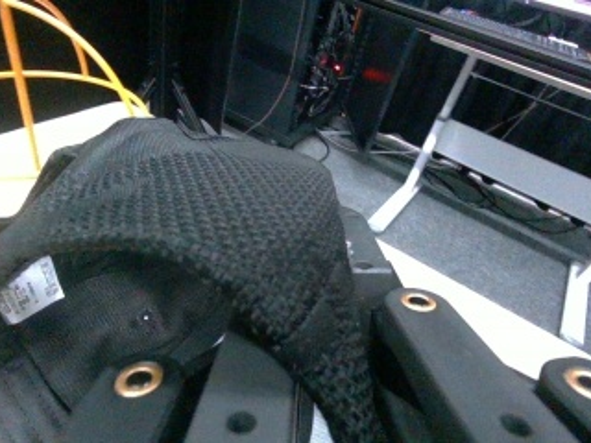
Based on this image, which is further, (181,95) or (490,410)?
(181,95)

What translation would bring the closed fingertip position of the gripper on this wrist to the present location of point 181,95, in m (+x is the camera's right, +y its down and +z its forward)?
(-0.454, -0.507, 1.457)

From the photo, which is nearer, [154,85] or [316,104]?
[154,85]

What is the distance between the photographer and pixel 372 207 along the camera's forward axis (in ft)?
5.59

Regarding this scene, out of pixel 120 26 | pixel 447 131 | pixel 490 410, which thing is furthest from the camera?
pixel 447 131

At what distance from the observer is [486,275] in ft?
5.06

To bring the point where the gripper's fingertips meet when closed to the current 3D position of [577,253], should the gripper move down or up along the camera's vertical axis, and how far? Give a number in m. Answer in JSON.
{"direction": "down", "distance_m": 0.136}

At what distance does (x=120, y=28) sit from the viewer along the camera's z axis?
1363mm

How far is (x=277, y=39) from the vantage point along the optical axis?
4.790 feet

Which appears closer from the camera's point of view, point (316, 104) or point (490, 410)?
point (490, 410)

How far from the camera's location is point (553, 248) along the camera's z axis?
179.8cm

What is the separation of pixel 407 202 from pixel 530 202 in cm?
70.9

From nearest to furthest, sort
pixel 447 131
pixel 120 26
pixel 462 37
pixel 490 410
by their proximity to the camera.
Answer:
pixel 490 410 < pixel 462 37 < pixel 120 26 < pixel 447 131

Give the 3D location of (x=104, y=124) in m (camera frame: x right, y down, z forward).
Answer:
(-0.301, -0.153, 0.618)

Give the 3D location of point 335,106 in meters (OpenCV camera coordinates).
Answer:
(0.207, -0.607, 2.119)

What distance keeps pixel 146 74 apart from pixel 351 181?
96.6 centimetres

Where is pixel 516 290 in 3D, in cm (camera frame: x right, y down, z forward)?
(82.0, 25.8, 152.0)

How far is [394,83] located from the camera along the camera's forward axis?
5.114ft

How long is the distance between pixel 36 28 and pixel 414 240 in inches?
58.23

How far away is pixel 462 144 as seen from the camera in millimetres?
1630

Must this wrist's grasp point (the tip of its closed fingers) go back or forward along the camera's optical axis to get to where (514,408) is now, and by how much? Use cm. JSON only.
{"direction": "back", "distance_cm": 6.1}

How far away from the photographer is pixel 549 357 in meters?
0.46

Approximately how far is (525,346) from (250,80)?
4.647ft

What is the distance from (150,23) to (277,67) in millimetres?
482

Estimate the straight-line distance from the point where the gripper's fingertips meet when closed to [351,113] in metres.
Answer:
1.99

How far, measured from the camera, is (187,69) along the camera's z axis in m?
1.57

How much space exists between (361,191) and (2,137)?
1.43 meters
